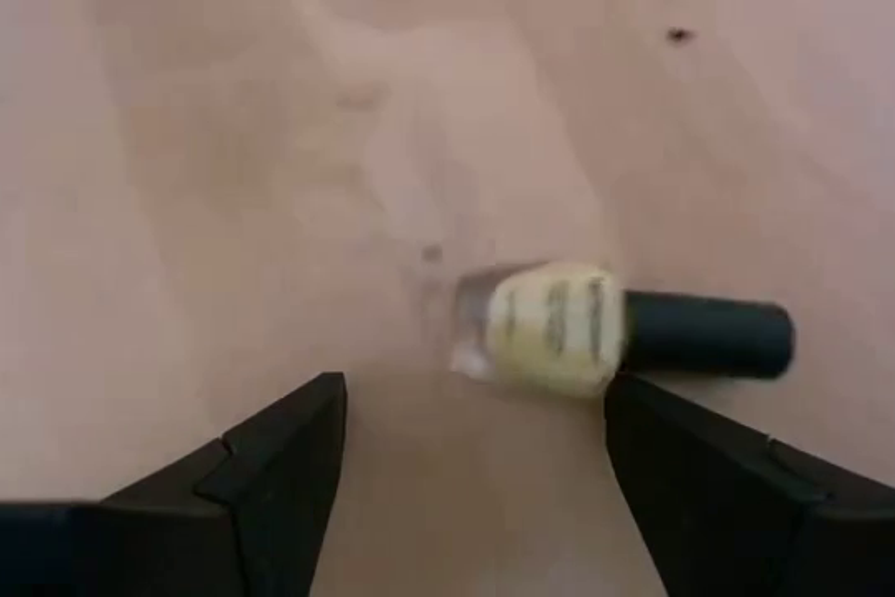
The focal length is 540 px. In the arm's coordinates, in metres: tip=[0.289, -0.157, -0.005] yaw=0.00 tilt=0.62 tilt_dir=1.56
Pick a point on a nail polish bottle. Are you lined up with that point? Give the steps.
Nail polish bottle: at (624, 334)
Where the gripper would land if it went straight down: (471, 392)
Error right in the image ≈ 0.027 m
Error up in the image ≈ 0.009 m
Image right, in the arm's axes = (cos(yaw), sin(yaw)) = (cos(0.00), sin(0.00)) = (1.000, 0.000)
Image up, in the arm's axes = (-sin(yaw), cos(yaw)) = (0.000, 1.000)
Move = error right * image right + error up * image up = 0.027 * (1.000, 0.000) + 0.009 * (0.000, 1.000) = (0.027, 0.009) m
Target = tip + move = (0.289, -0.157) + (0.027, 0.009) = (0.316, -0.148) m
Length of the move = sqrt(0.027^2 + 0.009^2) = 0.028 m
Lined up (within 0.02 m)? 0.028 >= 0.02, so no
